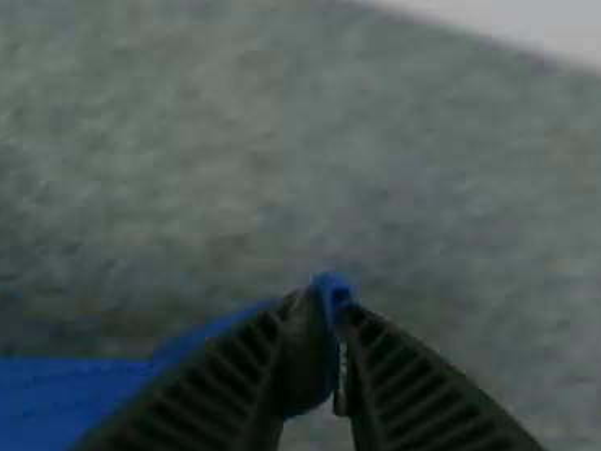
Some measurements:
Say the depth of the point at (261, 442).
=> 105 mm.
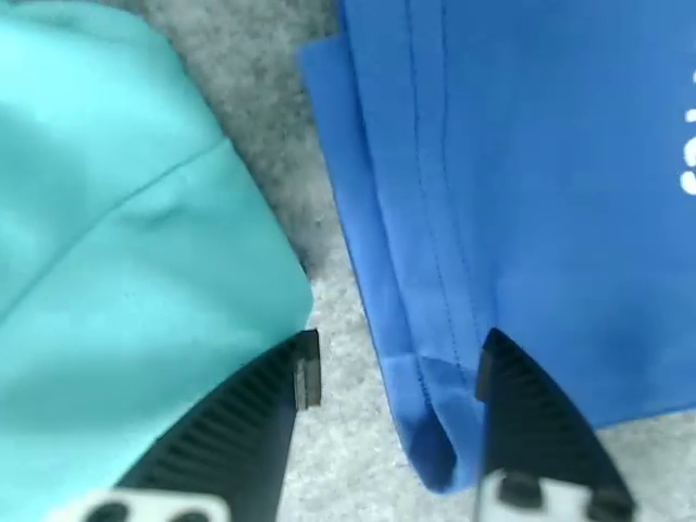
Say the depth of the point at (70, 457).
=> 90 mm.
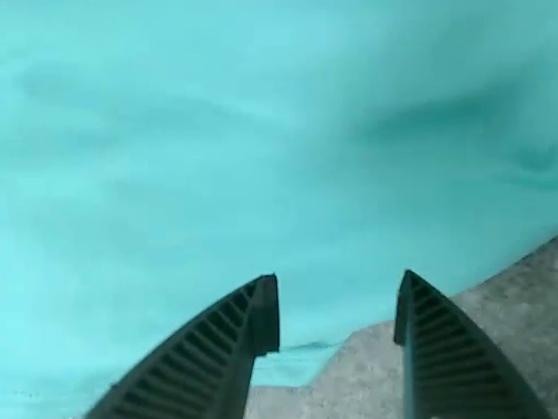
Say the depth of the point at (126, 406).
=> 88 mm.
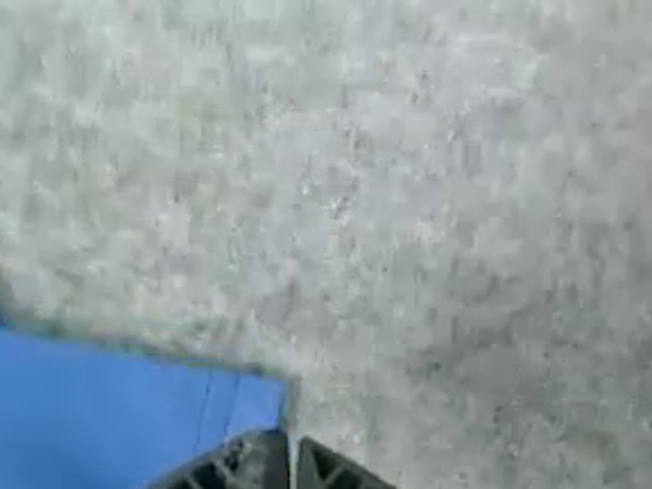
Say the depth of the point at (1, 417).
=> 219 mm.
